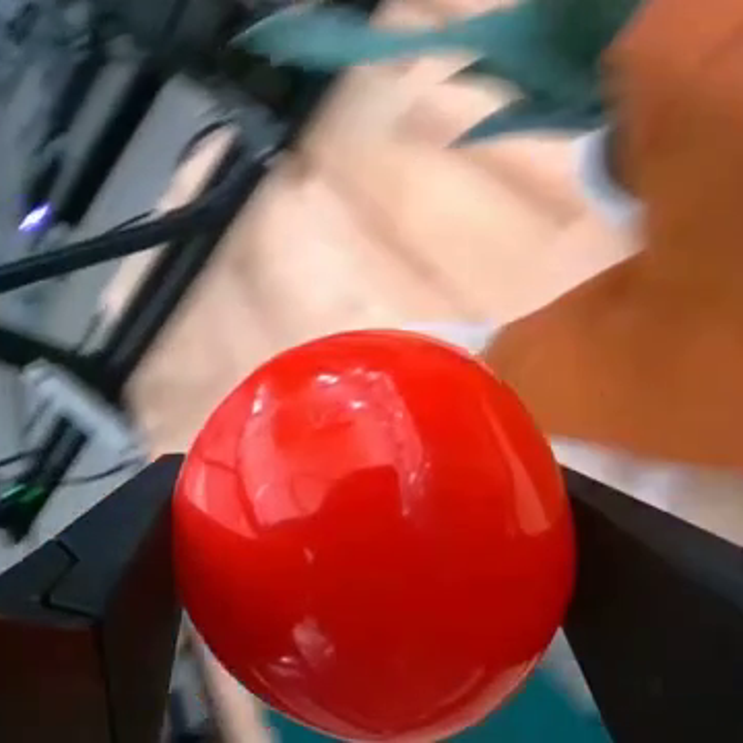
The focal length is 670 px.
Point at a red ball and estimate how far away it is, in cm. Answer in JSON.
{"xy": [374, 529], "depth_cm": 7.6}
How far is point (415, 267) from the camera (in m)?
0.482
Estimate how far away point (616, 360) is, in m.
0.269
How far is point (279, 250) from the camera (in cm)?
62.2
